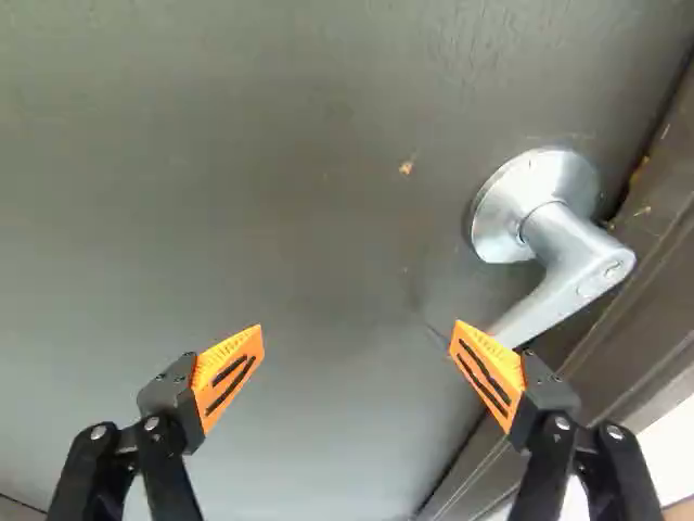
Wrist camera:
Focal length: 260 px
The distance separating the silver lever handle at x=564, y=255 and the spot at pixel x=548, y=77 is roughly 92 millimeters.
The spot at pixel x=641, y=262 and the spot at pixel x=227, y=85 sit about 267 millimeters from each other.
Of the silver lever handle at x=564, y=255 and the spot at pixel x=641, y=262, the camera is closer to the silver lever handle at x=564, y=255.
Taking depth into account, the spot at pixel x=411, y=398 and the spot at pixel x=397, y=300 are 162 millimeters apart.
In this image, the depth of the spot at pixel x=112, y=116 is roughly 129 millimeters.
In the real scene, the spot at pixel x=274, y=423 and the spot at pixel x=112, y=116 are separated by 325 millimeters, point to point.
